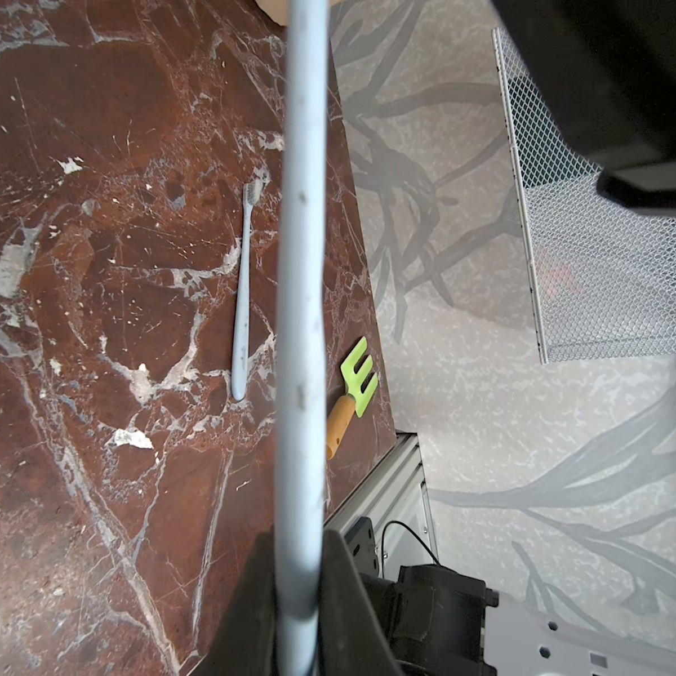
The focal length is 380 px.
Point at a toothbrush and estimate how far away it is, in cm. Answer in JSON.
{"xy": [253, 191], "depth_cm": 34.3}
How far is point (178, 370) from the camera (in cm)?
27.1
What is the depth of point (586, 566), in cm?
52.8
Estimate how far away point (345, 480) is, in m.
0.437
